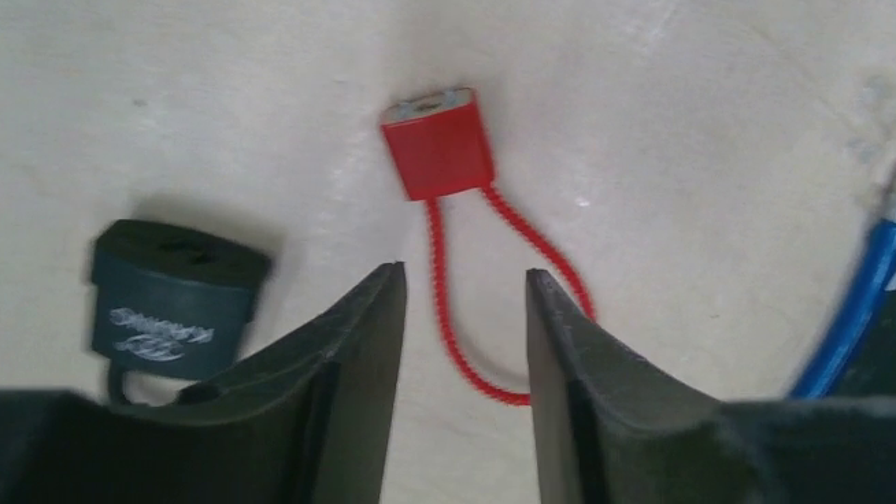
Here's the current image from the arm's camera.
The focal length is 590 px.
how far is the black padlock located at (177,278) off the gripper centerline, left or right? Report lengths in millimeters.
My estimate is 99 millimeters left.
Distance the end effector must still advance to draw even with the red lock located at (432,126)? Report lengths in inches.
The red lock located at (432,126) is 2.4 inches ahead.
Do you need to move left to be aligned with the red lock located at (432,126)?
yes
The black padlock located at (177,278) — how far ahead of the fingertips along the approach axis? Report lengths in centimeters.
That'd be 2.6 centimeters.
